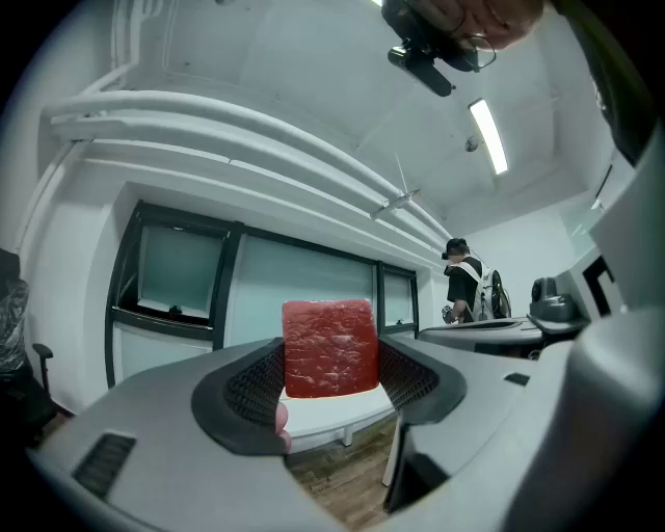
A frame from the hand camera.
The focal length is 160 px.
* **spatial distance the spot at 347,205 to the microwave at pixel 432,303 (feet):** No microwave visible
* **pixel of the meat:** 330,347
